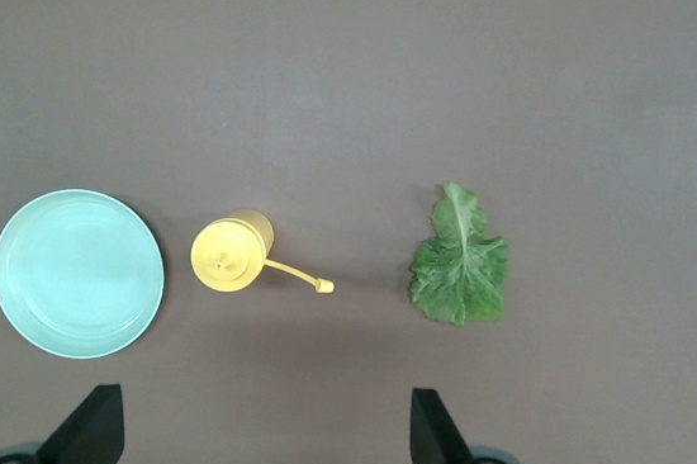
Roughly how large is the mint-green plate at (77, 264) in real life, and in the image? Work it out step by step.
Actual size ≈ 19.9 cm
Opposite edges: (6, 225), (150, 322)
Size in pixels = sqrt((150 - 6)^2 + (322 - 225)^2) = 174 px
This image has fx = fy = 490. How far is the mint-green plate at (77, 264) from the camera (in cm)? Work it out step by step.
Distance from the camera = focal length * actual size / size in pixels = 490 * 19.9 / 174 = 56.0 cm
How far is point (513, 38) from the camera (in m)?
0.566
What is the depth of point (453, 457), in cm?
11.3
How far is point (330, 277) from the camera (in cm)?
58.9
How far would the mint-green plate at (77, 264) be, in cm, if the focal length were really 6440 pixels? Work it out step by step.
Distance from the camera = focal length * actual size / size in pixels = 6440 * 19.9 / 174 = 736.5 cm
